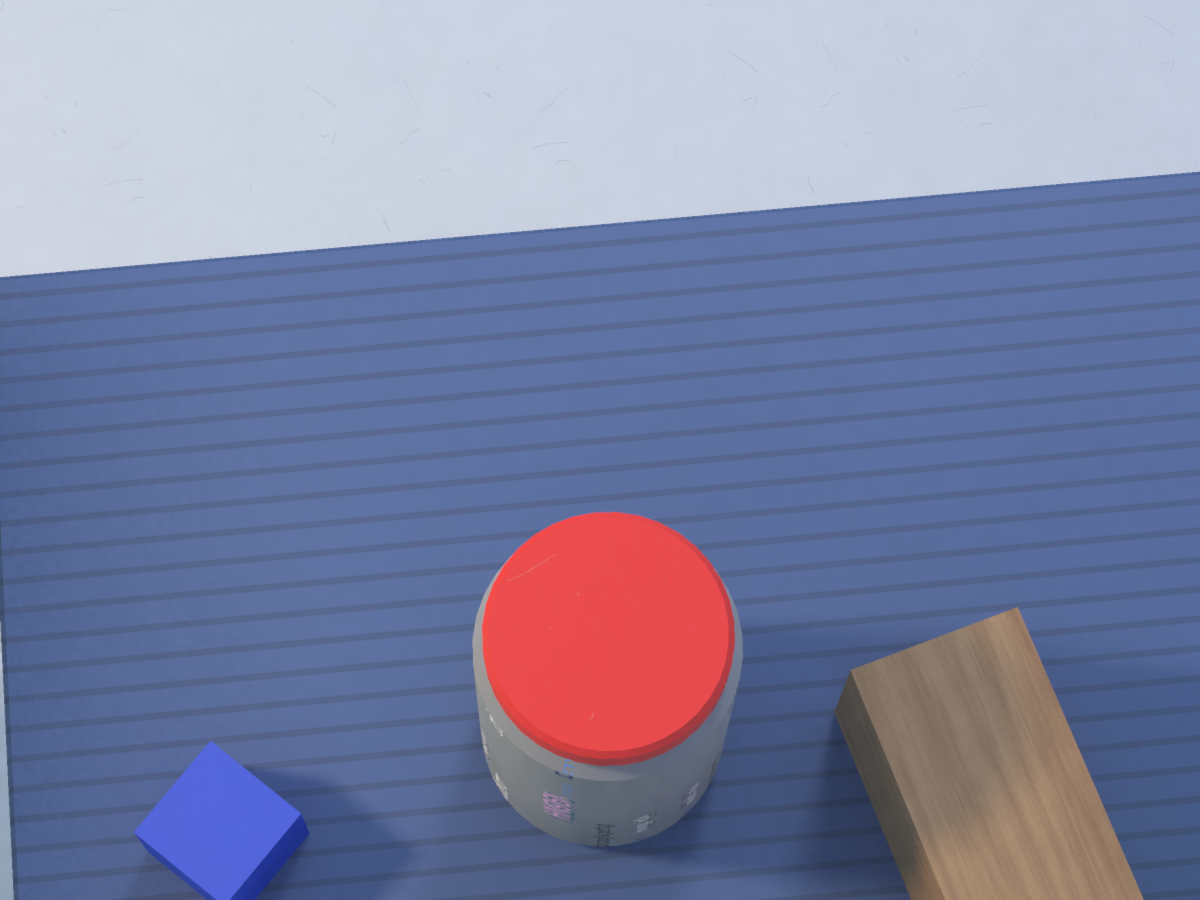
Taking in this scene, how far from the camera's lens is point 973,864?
105.4cm

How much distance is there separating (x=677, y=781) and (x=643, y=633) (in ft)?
0.220

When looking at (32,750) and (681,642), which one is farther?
(32,750)

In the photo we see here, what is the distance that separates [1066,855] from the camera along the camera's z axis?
105.6 centimetres

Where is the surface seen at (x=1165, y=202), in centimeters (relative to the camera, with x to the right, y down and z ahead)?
(20.3, -8.9, 118.9)

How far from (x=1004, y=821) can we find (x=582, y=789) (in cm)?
14.1

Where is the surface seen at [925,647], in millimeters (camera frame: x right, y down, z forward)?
(106, 64, 1074)

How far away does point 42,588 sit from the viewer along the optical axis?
1.145 metres

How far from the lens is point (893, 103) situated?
6.179ft

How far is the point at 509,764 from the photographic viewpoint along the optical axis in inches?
41.20

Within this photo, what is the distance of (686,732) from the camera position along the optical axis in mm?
987

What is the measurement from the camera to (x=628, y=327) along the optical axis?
1.174 m

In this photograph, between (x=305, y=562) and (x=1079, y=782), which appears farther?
(x=305, y=562)

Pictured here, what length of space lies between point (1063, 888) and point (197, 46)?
989 millimetres

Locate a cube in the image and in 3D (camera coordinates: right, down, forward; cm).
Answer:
(222, 829), at (-12.4, 12.4, 108.3)

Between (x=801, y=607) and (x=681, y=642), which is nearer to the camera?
(x=681, y=642)

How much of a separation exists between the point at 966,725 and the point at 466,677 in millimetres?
179

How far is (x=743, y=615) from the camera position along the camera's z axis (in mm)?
1145
